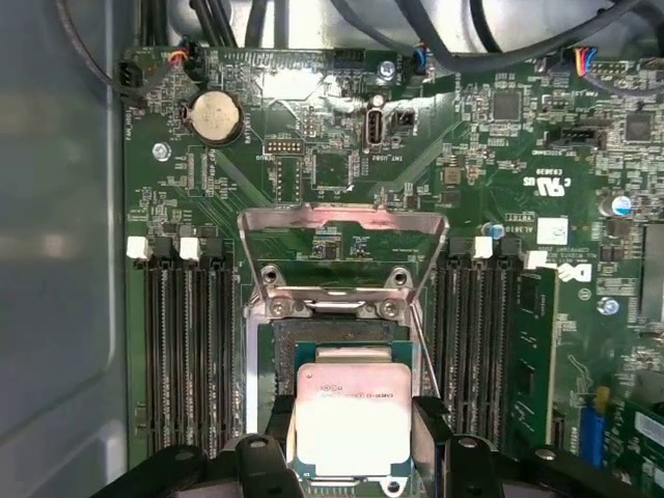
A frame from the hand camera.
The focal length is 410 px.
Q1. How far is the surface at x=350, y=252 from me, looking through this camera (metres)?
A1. About 0.180 m

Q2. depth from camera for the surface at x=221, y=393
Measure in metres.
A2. About 0.180 m

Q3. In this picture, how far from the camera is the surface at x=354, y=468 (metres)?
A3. About 0.152 m

